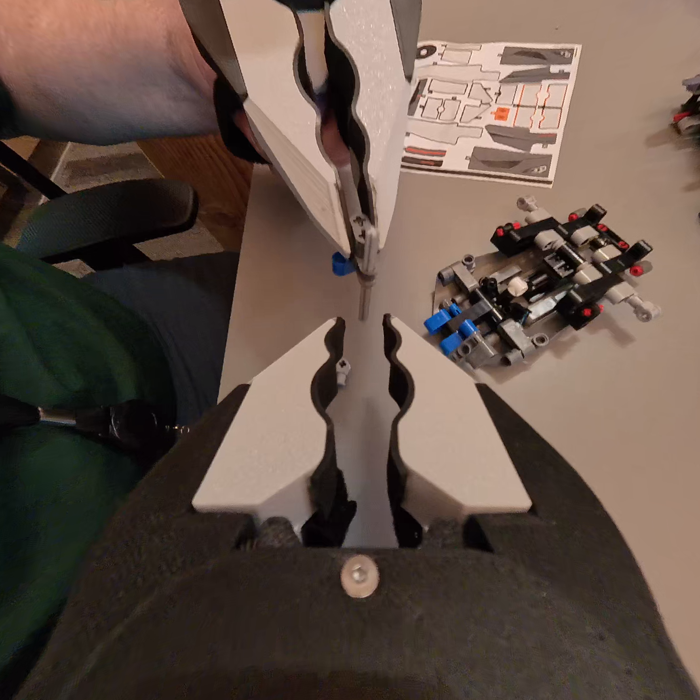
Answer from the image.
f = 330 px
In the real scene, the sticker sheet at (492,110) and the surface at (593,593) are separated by 0.32 m, point to point.
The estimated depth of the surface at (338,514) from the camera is 0.17 m.
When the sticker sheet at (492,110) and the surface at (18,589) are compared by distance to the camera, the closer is the surface at (18,589).
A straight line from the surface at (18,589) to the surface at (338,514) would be 0.14 m long.
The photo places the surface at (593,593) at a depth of 0.05 m.
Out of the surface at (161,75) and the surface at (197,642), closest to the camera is the surface at (197,642).
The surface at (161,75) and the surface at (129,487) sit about 0.26 m from each other.
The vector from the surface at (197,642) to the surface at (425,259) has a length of 0.22 m.
